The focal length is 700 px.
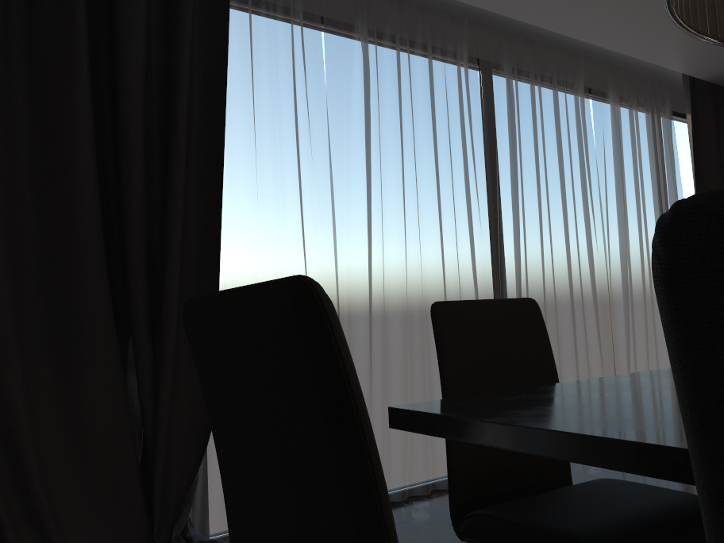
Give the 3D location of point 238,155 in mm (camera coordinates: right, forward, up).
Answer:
(-556, 3238, 529)

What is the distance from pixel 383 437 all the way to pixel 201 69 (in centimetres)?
192

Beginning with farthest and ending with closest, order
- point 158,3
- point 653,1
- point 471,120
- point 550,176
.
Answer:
point 550,176, point 471,120, point 653,1, point 158,3

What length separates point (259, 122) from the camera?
11.0 ft

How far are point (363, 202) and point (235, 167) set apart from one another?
26.2 inches

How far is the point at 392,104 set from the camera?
373 cm

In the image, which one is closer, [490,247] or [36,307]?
[36,307]

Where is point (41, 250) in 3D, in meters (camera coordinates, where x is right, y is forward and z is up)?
(-1.14, 2.63, 0.08)

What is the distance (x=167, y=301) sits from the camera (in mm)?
2796

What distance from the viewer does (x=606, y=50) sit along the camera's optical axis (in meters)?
4.63

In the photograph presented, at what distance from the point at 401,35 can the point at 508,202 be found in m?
1.17

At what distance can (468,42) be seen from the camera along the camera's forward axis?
412cm

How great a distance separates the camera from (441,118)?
396 centimetres

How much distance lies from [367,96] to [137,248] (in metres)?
1.46

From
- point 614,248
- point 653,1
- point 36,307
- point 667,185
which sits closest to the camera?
point 36,307

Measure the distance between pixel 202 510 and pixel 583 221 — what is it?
2965mm

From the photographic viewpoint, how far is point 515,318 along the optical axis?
73.8 inches

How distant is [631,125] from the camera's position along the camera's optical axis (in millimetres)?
4966

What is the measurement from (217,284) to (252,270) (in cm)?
28

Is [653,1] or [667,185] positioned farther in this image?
[667,185]

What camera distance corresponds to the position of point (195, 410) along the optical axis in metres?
2.89

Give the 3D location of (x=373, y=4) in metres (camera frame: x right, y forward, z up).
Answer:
(0.06, 3.74, 1.44)

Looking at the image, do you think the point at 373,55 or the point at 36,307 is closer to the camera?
the point at 36,307
